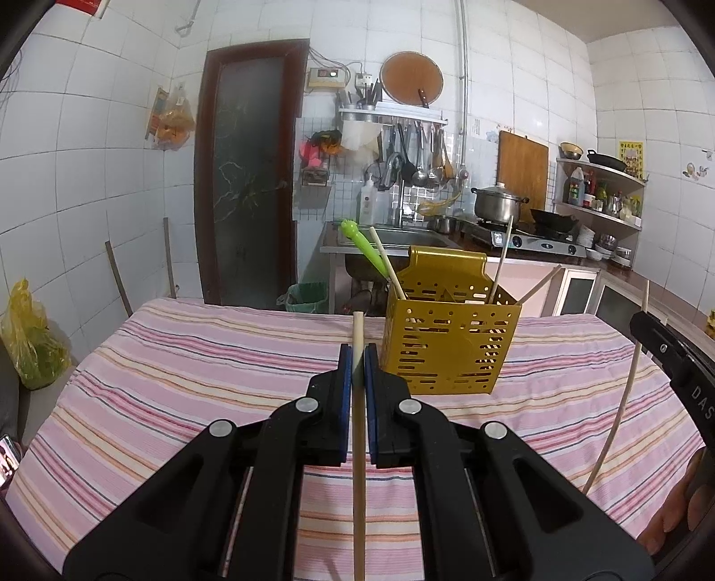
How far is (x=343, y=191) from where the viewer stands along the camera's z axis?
146.3 centimetres

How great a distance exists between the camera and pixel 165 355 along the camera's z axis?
0.321m

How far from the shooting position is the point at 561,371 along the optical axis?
0.339 metres

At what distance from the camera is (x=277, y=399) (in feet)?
0.960

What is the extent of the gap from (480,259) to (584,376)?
279 millimetres

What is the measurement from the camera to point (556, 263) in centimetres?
108.0

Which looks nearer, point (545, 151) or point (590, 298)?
point (590, 298)

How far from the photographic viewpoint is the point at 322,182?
1340 mm

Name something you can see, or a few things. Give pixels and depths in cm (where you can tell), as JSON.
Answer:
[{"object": "striped tablecloth", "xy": [179, 380], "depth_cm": 28.6}, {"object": "wooden chopstick", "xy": [359, 447], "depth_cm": 9.9}, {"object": "dark door", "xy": [250, 188], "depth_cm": 144.5}, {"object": "yellow bag", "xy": [31, 340]}, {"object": "green utensil", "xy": [364, 246], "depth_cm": 30.6}, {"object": "yellow perforated utensil holder", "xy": [449, 340], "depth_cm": 29.2}]

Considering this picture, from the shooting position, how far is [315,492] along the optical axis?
18.9 cm

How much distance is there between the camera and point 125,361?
0.926ft

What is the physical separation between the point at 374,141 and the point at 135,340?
4.346 feet

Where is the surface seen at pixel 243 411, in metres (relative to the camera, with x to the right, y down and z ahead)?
(-0.126, 0.141, 0.266)

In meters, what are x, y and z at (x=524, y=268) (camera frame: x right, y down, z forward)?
(0.794, -0.078, 1.138)

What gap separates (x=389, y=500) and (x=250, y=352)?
0.888 feet

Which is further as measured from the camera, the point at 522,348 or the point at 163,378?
the point at 522,348

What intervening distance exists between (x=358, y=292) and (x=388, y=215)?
45.7 cm

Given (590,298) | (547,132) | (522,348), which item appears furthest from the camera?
(547,132)
